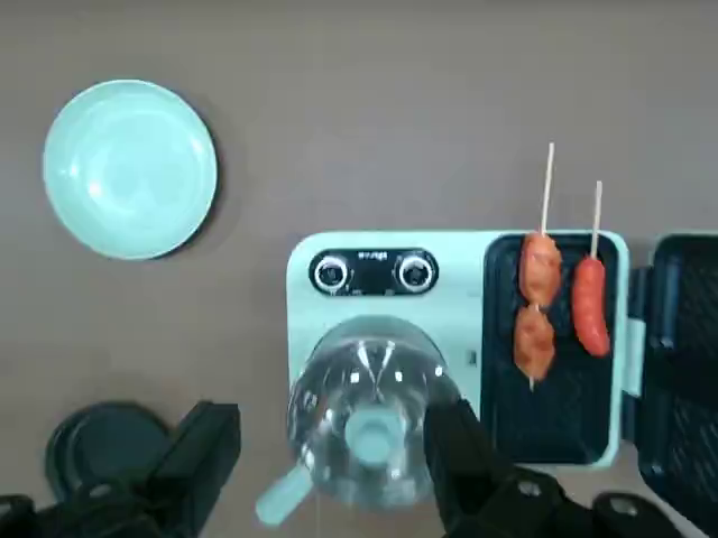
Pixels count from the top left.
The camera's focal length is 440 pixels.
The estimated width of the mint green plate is 0.198 m.
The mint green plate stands 0.021 m high.
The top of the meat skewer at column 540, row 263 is 0.078 m above the table.
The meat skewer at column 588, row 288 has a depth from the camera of 0.425 m.
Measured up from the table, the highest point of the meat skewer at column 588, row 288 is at 0.079 m.
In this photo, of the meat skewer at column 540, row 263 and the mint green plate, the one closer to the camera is the meat skewer.
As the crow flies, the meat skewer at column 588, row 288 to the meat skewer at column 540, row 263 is 0.053 m.
